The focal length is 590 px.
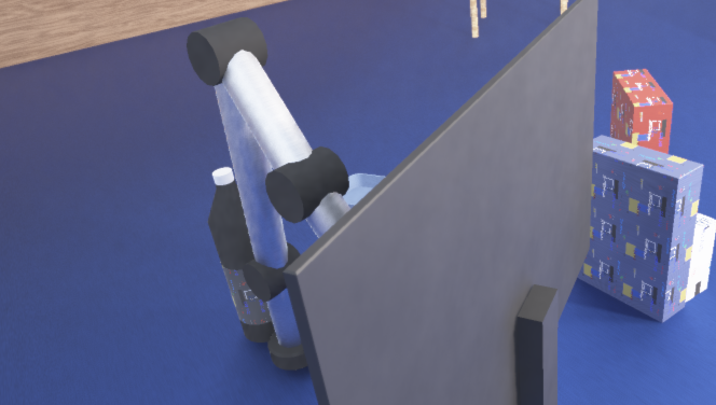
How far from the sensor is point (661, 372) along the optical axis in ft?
2.737

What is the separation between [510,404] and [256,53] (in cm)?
49.8

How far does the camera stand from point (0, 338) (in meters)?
1.179

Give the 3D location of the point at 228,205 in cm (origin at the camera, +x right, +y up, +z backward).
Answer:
(-20.2, -0.4, -93.0)

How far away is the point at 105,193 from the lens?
1731 millimetres

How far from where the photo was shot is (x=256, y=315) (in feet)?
3.313

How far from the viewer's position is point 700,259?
0.924 metres

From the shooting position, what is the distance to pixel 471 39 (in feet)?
8.590

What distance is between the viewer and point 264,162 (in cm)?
80.5

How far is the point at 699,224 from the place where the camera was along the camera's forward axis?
905mm

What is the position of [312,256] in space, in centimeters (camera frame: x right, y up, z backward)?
(-2.1, -2.5, -27.3)

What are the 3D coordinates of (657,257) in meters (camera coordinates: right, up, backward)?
(0.453, -0.084, -0.879)

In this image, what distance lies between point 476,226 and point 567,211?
31.6 cm

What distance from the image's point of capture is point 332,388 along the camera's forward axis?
301 millimetres
